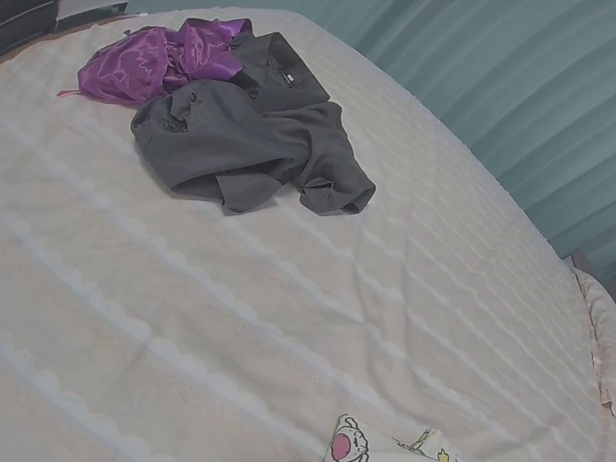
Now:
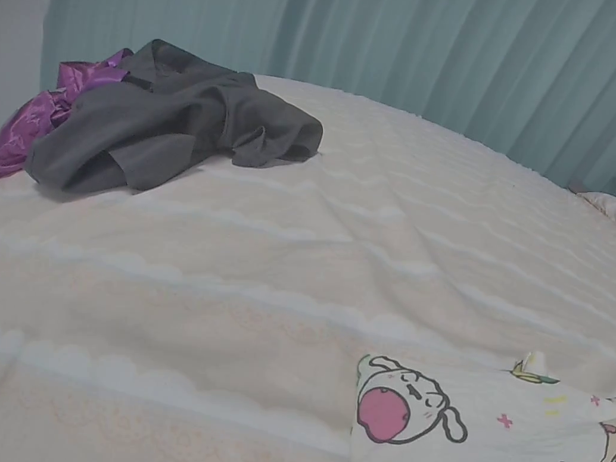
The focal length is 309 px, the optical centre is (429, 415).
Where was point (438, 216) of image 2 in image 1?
[427, 298]
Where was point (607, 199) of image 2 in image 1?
[593, 285]
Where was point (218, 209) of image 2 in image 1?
[284, 259]
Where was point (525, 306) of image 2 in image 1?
[453, 388]
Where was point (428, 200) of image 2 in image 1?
[427, 279]
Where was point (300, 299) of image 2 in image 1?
[323, 361]
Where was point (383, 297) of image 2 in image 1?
[367, 371]
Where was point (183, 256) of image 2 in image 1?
[259, 302]
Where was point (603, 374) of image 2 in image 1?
[486, 446]
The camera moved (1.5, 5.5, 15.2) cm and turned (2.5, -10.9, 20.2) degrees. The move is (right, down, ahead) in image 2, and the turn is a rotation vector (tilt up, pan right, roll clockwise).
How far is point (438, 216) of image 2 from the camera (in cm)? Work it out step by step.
In image 1: (427, 298)
Lens distortion: too large to triangulate
Estimated depth ≈ 29.4 cm
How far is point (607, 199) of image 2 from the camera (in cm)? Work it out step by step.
In image 1: (593, 285)
Lens distortion: too large to triangulate
Estimated depth ≈ 90.7 cm
